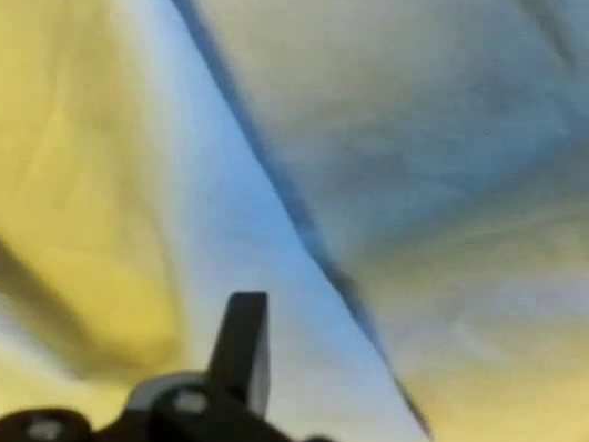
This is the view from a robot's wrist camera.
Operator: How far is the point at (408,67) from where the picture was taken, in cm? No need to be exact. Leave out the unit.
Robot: 22
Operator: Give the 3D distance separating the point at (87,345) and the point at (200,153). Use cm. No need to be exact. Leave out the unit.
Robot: 8
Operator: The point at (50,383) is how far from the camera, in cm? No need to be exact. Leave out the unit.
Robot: 27
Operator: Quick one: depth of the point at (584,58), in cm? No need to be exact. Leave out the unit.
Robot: 21
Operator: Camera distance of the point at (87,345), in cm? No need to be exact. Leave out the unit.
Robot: 27
